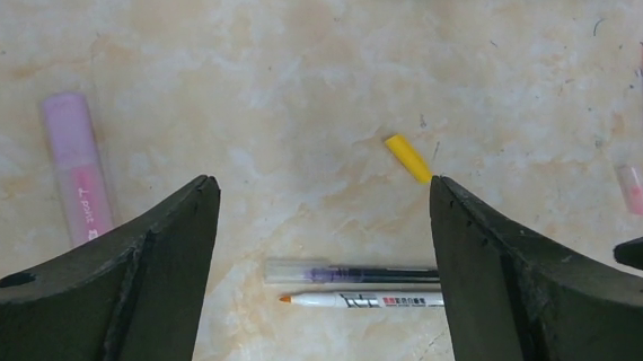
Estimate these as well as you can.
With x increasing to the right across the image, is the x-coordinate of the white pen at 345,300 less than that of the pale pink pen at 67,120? no
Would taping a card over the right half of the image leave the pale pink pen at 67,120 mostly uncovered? yes
